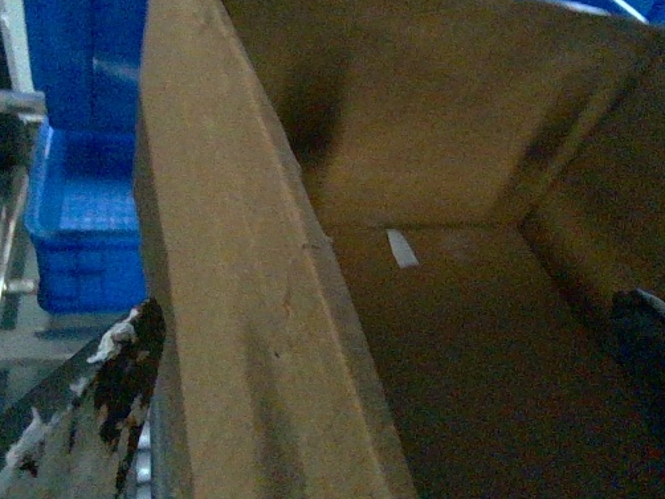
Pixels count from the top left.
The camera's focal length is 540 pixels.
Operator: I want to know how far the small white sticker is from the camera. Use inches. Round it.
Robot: 16 inches.
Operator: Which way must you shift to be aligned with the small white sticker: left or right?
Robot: Right.
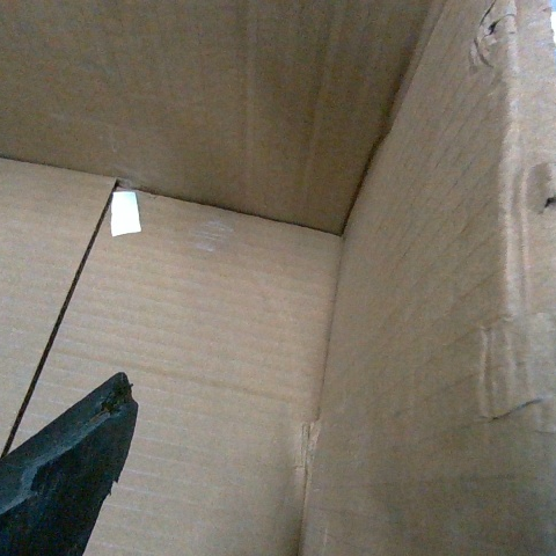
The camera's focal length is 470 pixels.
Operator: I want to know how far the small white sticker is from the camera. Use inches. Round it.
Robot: 11 inches.
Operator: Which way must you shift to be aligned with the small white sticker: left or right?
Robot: Left.
